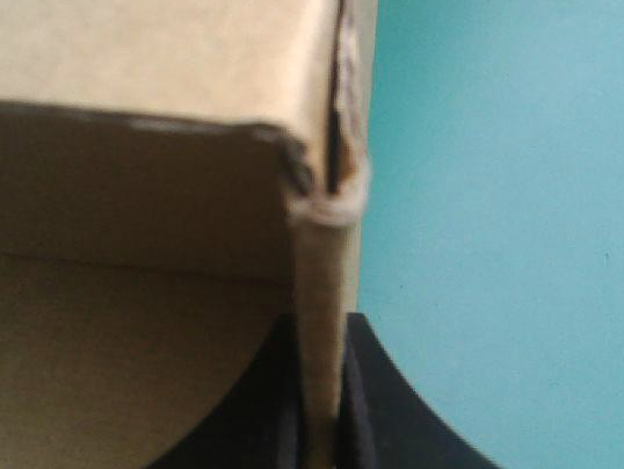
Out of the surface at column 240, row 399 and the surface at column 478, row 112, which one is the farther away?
the surface at column 478, row 112

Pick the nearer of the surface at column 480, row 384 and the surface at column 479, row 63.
the surface at column 480, row 384

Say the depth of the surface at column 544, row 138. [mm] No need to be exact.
approx. 287 mm

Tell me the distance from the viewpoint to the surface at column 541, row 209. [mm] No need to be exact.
approx. 267 mm

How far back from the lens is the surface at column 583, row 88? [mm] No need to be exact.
approx. 302 mm

